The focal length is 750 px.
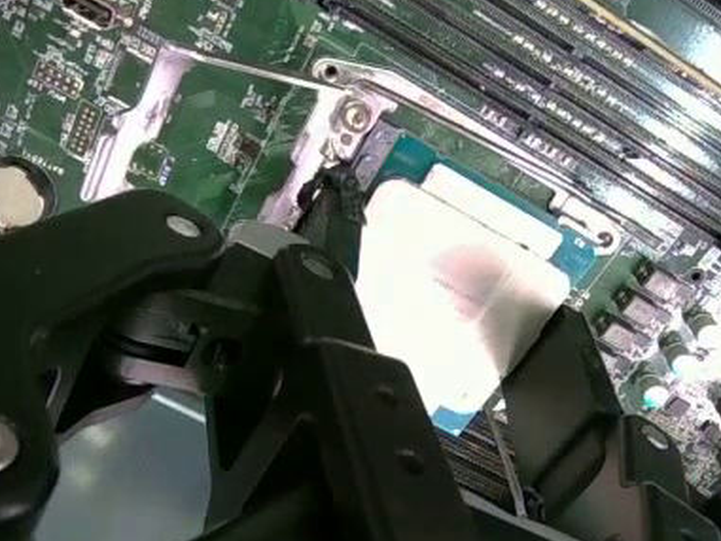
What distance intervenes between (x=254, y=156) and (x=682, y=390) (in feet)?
0.520

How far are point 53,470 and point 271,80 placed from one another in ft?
0.542

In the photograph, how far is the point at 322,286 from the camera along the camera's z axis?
0.359 ft

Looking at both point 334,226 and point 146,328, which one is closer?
point 146,328

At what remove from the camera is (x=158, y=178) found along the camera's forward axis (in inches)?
9.07

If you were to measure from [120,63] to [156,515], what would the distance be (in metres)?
0.130

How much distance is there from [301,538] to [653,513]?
4.9cm

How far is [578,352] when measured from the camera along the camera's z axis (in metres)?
0.140

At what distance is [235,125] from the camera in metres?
0.221

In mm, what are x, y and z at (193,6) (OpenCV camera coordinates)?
(-45, -71, 209)

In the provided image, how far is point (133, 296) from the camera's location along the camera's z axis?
98mm

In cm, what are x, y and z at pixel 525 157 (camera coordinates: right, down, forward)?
(4.7, -3.2, 21.7)

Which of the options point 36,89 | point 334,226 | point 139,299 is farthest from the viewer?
point 36,89

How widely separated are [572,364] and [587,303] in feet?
0.332

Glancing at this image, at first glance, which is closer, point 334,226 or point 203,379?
point 203,379

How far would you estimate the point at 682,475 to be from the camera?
0.112 m

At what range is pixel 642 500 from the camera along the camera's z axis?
0.098 m

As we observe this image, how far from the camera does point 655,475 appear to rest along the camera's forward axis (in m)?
0.108

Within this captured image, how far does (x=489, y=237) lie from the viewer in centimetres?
14.6

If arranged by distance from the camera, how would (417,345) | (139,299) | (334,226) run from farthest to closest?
(417,345) > (334,226) > (139,299)

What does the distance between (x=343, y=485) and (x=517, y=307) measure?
85mm

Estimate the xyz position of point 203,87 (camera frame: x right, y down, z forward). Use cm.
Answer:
(-4.4, -5.1, 21.8)

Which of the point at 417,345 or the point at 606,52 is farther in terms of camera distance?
the point at 606,52
